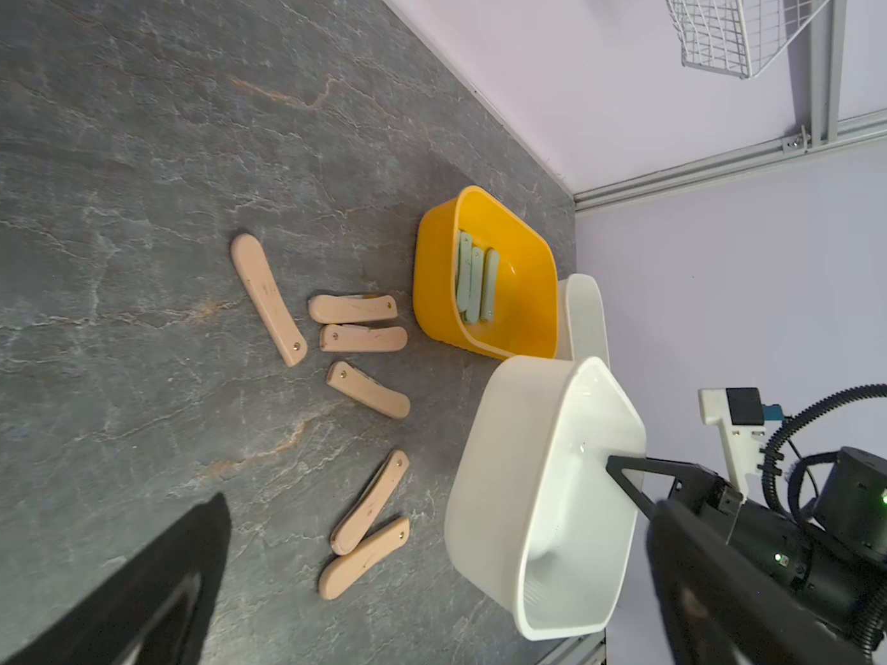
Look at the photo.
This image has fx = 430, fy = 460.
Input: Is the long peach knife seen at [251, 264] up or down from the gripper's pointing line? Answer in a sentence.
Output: Move the gripper down.
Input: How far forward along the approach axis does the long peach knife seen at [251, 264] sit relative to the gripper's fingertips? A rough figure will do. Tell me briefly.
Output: 23 cm in the pointing direction.
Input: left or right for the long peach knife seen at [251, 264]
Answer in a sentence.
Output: I'd say left.
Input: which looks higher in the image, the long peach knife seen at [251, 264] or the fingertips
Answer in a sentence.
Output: In the image, the long peach knife seen at [251, 264] appears higher than the fingertips.
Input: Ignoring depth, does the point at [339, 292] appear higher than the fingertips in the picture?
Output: Yes.
